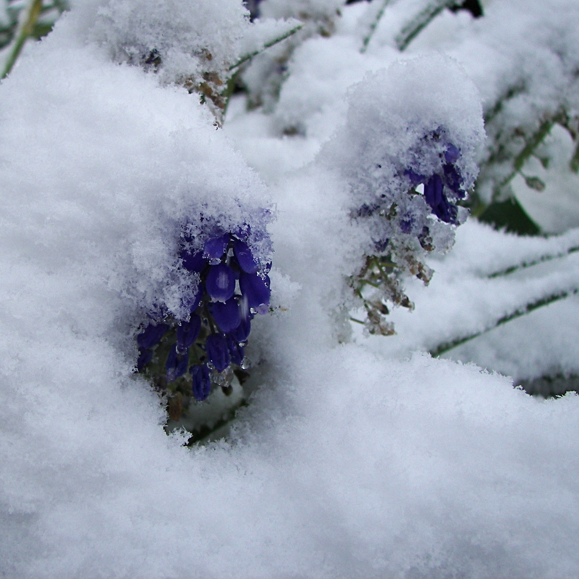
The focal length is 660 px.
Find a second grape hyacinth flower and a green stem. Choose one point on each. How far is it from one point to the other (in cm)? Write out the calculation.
Second grape hyacinth flower: at (207, 322), depth ≈ 12.5 cm
Green stem: at (519, 313), depth ≈ 16.5 cm
Difference in the image plane ≈ 7.6 cm
Depth difference = 16.5 - 12.5 = 4.0 cm
Straight-line distance = √(difference in the image plane² + depth difference²) = √(7.6² + 4.0²) = 8.6 cm
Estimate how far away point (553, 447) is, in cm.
11.3
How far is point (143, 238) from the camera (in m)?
0.12
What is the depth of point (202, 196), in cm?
11.0
